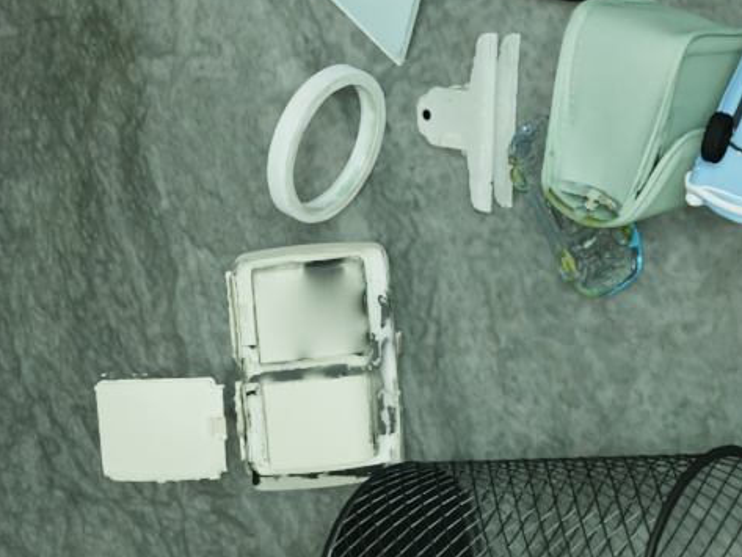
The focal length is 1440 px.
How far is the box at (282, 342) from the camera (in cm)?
86.2
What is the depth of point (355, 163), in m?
0.821
